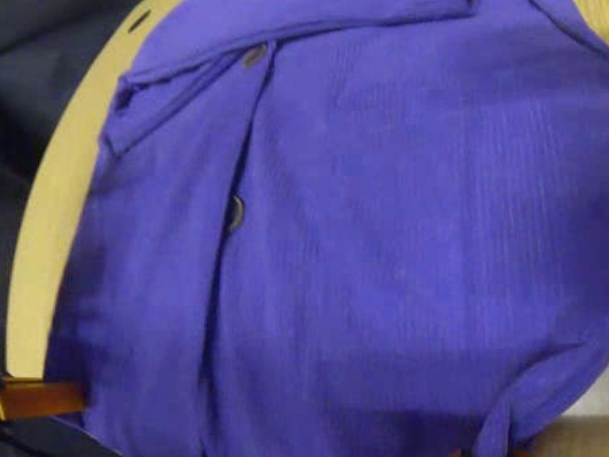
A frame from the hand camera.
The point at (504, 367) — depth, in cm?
around 12.0 centimetres
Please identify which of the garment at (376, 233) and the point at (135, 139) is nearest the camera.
the garment at (376, 233)
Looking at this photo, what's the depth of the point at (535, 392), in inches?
around 4.3 inches
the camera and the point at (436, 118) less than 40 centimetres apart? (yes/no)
yes
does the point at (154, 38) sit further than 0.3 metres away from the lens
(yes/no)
yes
